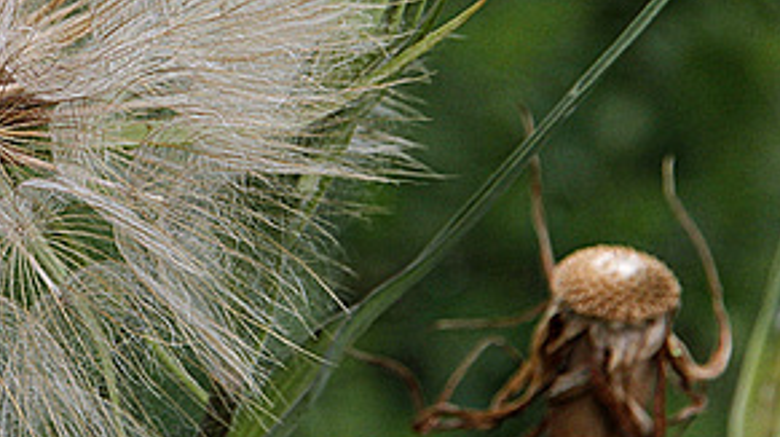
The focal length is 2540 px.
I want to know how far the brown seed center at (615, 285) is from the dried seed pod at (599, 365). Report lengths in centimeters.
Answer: Around 0.7 cm
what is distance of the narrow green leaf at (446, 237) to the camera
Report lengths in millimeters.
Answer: Around 201 mm
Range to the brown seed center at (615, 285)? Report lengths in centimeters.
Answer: Around 21.9 cm
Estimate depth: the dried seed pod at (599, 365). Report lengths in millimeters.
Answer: Around 221 mm
